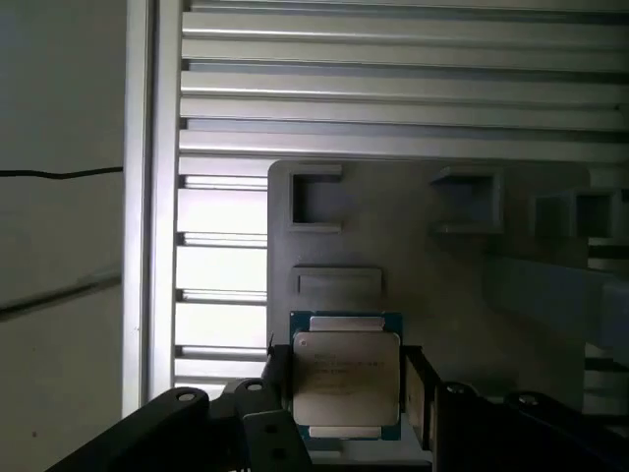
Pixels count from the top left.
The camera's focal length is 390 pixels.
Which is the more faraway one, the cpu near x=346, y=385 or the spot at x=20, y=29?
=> the spot at x=20, y=29
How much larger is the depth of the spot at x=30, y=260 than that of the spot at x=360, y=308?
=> roughly 85.6 cm
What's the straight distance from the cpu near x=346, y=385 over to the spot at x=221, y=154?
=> roughly 17.9 cm
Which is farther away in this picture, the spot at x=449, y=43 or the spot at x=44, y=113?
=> the spot at x=44, y=113
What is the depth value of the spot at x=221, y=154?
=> roughly 26.6 cm
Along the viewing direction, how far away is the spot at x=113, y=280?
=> roughly 111.4 cm
